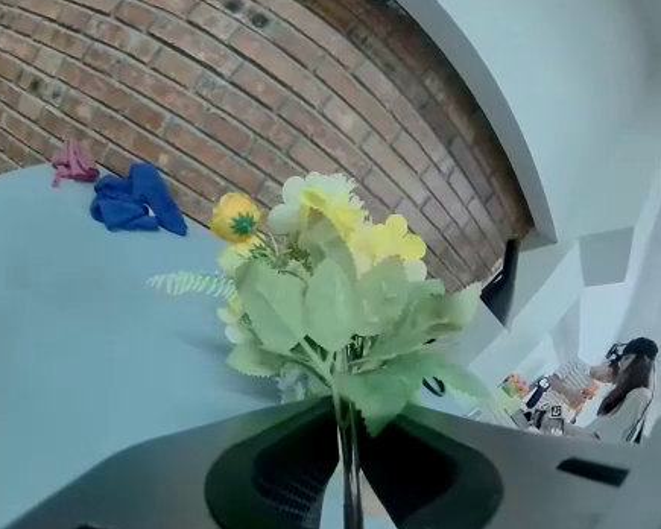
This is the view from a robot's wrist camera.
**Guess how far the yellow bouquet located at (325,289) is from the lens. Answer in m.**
~0.098 m

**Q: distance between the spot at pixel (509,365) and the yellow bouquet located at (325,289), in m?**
~1.146 m

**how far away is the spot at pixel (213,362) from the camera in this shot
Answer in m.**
~0.246 m

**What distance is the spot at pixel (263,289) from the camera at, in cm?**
~9.6 cm

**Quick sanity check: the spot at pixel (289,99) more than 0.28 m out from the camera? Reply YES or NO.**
YES

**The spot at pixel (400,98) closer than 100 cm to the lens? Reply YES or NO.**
YES

